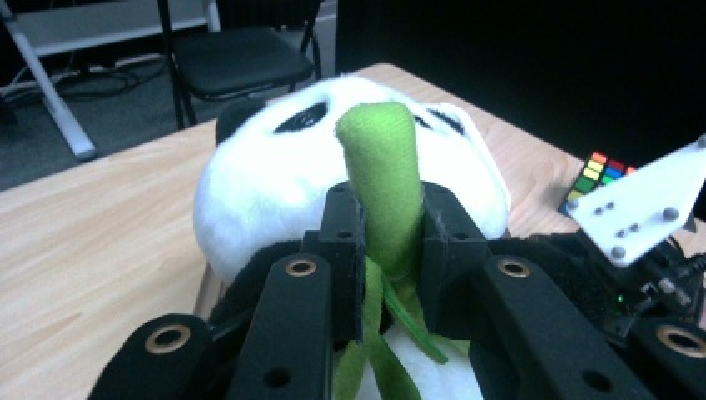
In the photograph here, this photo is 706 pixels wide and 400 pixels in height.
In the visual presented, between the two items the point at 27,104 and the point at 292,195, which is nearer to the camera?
the point at 292,195

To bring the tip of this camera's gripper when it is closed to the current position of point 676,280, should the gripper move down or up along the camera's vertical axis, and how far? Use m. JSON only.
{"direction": "down", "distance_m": 0.039}

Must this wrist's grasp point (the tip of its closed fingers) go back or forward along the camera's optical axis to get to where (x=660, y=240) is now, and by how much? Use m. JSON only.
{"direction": "forward", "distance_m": 0.078}

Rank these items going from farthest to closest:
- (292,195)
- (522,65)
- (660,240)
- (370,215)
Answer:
(522,65), (660,240), (292,195), (370,215)

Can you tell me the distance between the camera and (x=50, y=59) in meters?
1.662

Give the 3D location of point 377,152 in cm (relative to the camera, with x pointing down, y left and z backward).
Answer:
(-1.1, -0.5, -8.2)

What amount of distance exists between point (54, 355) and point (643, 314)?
1.319 ft

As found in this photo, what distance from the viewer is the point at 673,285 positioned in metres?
0.208

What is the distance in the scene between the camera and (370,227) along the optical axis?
0.303ft

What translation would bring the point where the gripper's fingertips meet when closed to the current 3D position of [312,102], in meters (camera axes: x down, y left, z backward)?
(-0.051, 0.028, -0.046)

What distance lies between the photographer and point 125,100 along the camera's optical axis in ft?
5.468

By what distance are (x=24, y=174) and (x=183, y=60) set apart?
0.791 meters

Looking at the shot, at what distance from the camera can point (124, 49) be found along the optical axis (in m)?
1.856

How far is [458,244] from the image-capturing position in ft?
0.249

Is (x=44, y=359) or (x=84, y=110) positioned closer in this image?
(x=44, y=359)

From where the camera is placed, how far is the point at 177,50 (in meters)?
1.080

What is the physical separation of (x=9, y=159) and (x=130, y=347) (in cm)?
178.6

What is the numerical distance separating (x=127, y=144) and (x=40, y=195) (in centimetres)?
123.0

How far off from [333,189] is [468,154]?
0.203 ft

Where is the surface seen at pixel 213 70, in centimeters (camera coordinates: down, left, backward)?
(-36.3, 39.0, -100.8)

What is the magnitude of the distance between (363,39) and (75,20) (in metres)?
1.137

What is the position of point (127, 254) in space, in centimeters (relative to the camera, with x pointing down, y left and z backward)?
(5.0, 20.9, -33.3)

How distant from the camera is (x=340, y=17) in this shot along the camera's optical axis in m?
1.437

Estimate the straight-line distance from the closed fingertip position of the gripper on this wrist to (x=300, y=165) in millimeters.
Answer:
36

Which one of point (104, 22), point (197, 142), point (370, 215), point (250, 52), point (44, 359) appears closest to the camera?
point (370, 215)

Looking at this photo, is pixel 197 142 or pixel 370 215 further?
pixel 197 142

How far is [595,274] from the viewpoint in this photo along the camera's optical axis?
248mm
